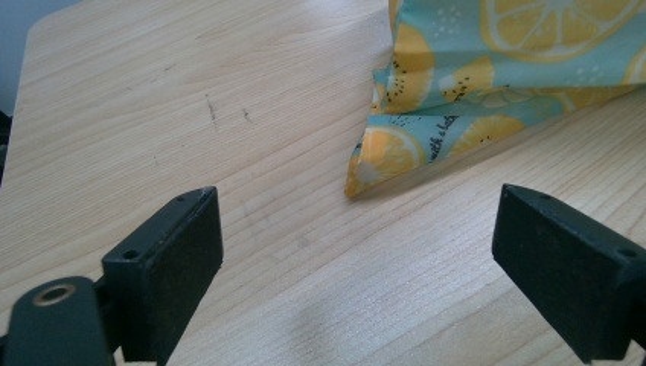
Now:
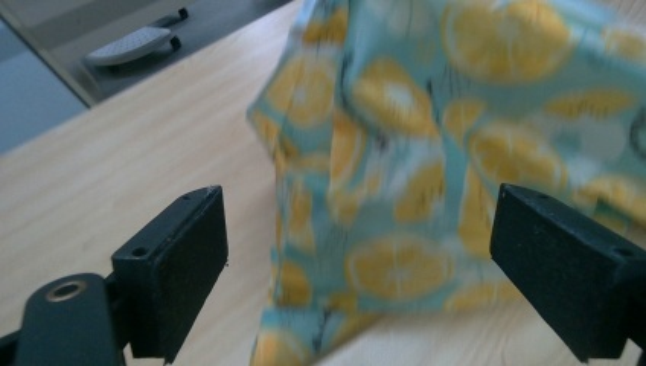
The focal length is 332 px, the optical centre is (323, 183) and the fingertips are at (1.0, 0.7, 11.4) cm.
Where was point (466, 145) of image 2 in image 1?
out of view
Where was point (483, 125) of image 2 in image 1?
out of view
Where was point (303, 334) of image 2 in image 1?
[421, 135]
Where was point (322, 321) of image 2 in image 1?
[444, 123]
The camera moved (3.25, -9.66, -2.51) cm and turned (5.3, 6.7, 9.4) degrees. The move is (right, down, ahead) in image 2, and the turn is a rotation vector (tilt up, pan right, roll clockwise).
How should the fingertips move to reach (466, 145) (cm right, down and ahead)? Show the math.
Same point in image 1: out of view, so can't triangulate
Depth by eye ~ 19.1 cm
Right of the camera = (x - centre x) * depth / focal length = (466 - 323) * 19.1 / 332 = 8.2 cm
Down from the camera = (y - centre y) * depth / focal length = (145 - 183) * 19.1 / 332 = -2.2 cm
Offset = (right, down, depth) - fingertips = (8.2, -2.2, 19.1) - (1.0, 0.7, 11.4) = (7.2, -2.9, 7.7) cm
Would closing now pinch that exact spot? no
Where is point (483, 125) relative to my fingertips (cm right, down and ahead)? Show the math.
Same point in image 1: out of view, so can't triangulate
Depth by eye ~ 18.9 cm
Right of the camera = (x - centre x) * depth / focal length = (483 - 323) * 18.9 / 332 = 9.1 cm
Down from the camera = (y - centre y) * depth / focal length = (125 - 183) * 18.9 / 332 = -3.3 cm
Offset = (right, down, depth) - fingertips = (9.1, -3.3, 18.9) - (1.0, 0.7, 11.4) = (8.1, -4.0, 7.5) cm
Would closing now pinch that exact spot? no
